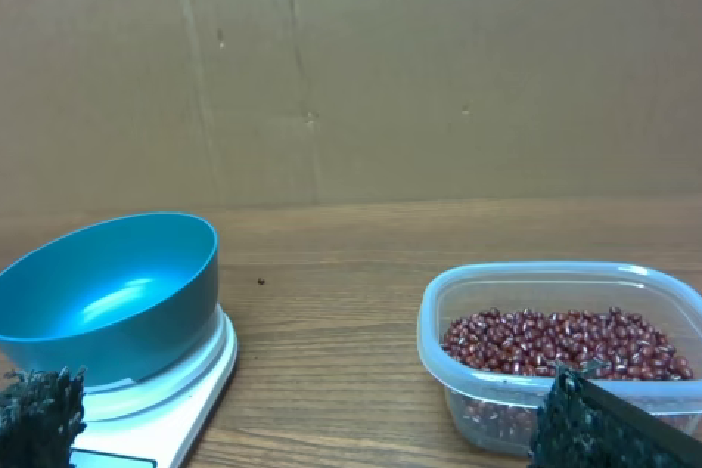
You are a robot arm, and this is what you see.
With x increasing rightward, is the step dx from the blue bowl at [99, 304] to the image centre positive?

yes

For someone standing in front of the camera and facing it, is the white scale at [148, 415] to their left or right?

right

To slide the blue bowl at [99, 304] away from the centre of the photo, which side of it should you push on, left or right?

right

